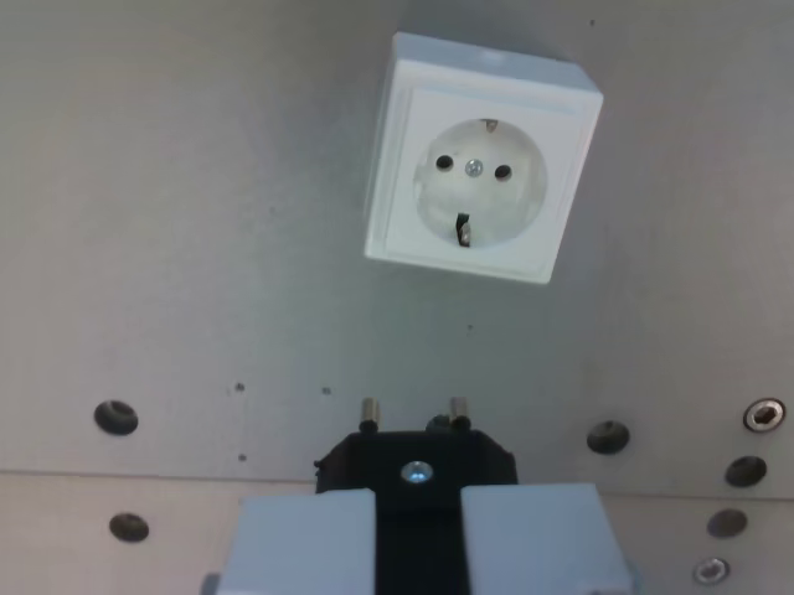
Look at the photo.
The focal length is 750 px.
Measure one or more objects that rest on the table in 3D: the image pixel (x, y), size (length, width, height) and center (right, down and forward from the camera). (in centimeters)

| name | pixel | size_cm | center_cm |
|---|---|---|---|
| white power socket | [479, 161] | [6.1, 6.0, 5.3] | [2.3, -4.7, 24.4] |

